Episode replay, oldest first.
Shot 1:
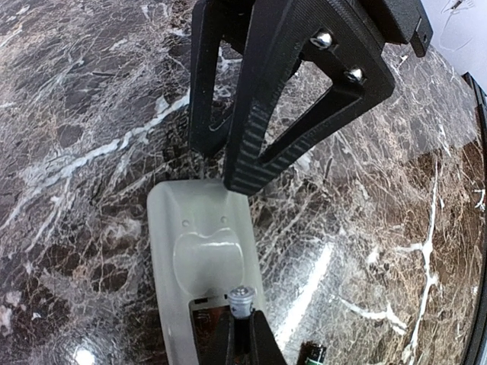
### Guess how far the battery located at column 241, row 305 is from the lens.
Roughly 3.4 in from the viewpoint.

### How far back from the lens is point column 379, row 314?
About 5.6 in.

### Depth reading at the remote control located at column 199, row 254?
4.2 in, roughly.

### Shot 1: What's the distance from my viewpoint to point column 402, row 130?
Roughly 8.4 in from the viewpoint.

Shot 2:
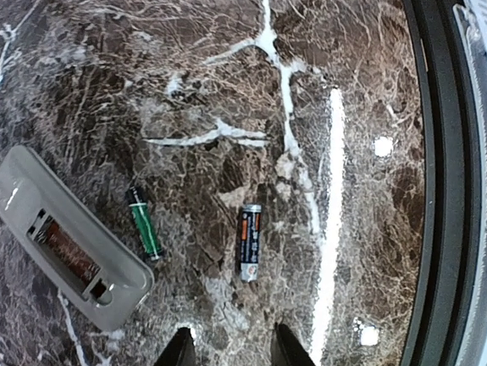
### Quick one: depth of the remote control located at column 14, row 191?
About 5.5 in from the camera.

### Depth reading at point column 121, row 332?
I'd say 6.1 in.

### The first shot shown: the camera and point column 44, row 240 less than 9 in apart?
Yep.

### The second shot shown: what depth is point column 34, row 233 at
Estimated at 5.5 in.

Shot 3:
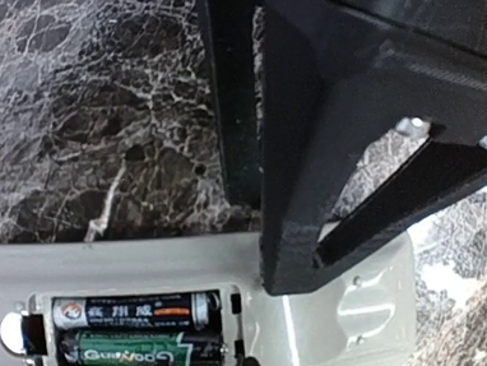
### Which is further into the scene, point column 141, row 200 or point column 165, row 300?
Point column 141, row 200 is further.

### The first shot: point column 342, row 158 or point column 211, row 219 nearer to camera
point column 211, row 219

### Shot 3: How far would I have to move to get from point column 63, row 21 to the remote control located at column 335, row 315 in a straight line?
They're about 5.0 in apart.

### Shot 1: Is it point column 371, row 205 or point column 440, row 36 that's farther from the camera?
That's point column 440, row 36.

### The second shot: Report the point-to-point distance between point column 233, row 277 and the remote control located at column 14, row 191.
My estimate is 5.7 in.

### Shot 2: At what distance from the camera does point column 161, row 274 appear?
It's roughly 6.3 in from the lens.

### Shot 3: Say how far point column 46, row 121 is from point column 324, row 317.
roughly 4.1 in

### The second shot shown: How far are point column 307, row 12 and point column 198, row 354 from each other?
About 9.3 in.

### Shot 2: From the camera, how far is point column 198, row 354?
The depth is 6.1 in.

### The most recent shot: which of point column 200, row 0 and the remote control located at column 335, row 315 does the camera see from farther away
The remote control located at column 335, row 315 is further.

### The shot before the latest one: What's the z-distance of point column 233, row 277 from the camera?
Roughly 6.3 in.

